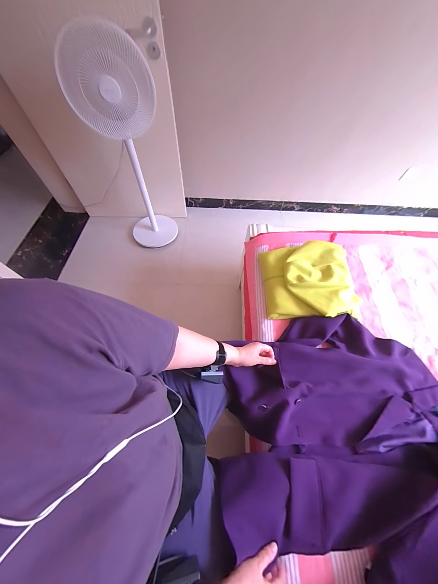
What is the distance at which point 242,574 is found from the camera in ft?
1.249

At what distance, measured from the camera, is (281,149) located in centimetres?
129.1

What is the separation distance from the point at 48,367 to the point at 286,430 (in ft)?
1.919

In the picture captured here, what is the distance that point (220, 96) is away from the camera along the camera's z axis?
2.894ft

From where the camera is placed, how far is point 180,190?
1.531m

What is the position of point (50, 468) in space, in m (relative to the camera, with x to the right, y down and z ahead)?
(-0.137, 0.144, 0.167)

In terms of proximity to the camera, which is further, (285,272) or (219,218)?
(219,218)

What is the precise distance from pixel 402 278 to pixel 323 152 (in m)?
0.977

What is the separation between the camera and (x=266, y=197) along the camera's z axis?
1685mm

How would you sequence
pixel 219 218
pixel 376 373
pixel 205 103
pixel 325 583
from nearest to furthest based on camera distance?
pixel 325 583
pixel 376 373
pixel 205 103
pixel 219 218

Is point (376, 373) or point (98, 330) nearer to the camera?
point (98, 330)

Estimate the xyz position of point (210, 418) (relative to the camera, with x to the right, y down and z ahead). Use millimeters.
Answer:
(-23, 349, 564)

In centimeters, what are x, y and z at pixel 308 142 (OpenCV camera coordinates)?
(54.3, -90.2, 123.4)

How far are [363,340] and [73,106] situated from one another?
156.5 cm

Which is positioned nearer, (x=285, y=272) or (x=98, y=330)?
(x=98, y=330)

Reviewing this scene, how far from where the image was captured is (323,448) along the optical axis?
0.544 meters

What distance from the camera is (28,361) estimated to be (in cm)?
17.1

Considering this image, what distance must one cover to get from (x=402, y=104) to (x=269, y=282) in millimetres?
1232

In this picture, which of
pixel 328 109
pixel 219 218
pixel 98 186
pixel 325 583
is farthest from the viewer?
pixel 219 218

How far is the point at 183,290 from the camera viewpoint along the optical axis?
53.83 inches

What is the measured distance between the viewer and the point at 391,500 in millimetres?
481

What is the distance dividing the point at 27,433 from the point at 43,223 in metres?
2.024

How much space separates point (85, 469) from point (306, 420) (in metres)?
0.562
